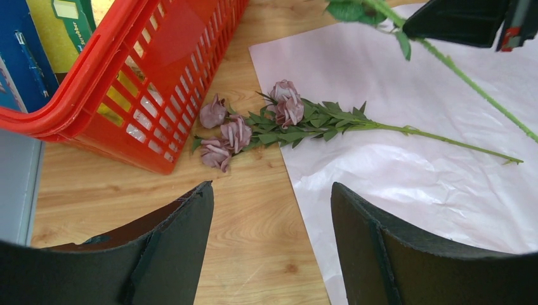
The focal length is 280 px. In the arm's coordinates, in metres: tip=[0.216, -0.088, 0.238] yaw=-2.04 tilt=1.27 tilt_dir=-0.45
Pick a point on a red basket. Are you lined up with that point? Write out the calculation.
Red basket: at (120, 111)
Going straight down, the gripper lands at: (280, 232)
Error right in the image ≈ -0.129 m
Error up in the image ≈ 0.078 m
Image right, in the arm's axes = (cos(yaw), sin(yaw)) = (cos(-2.04), sin(-2.04)) = (-0.452, -0.892)
Image up, in the arm's axes = (-sin(yaw), cos(yaw)) = (0.892, -0.452)
Move = error right × image right + error up × image up = -0.129 × (-0.452, -0.892) + 0.078 × (0.892, -0.452) = (0.128, 0.080) m
Target = tip + move = (0.216, -0.088) + (0.128, 0.080) = (0.344, -0.008) m
Distance to move = √(0.128² + 0.080²) = 0.151 m
Lined up (within 0.02 m)? 0.151 ≥ 0.02, so no
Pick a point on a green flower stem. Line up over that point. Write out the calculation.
Green flower stem: at (398, 21)
Going straight down, the gripper lands at: (280, 232)
Error right in the image ≈ 0.125 m
Error up in the image ≈ 0.188 m
Image right, in the arm's axes = (cos(yaw), sin(yaw)) = (cos(-2.04), sin(-2.04)) = (-0.452, -0.892)
Image up, in the arm's axes = (-sin(yaw), cos(yaw)) = (0.892, -0.452)
Move = error right × image right + error up × image up = 0.125 × (-0.452, -0.892) + 0.188 × (0.892, -0.452) = (0.111, -0.196) m
Target = tip + move = (0.216, -0.088) + (0.111, -0.196) = (0.327, -0.284) m
Distance to move = √(0.111² + (-0.196)²) = 0.225 m
Lined up before moving (within 0.02 m)? 0.225 ≥ 0.02, so no
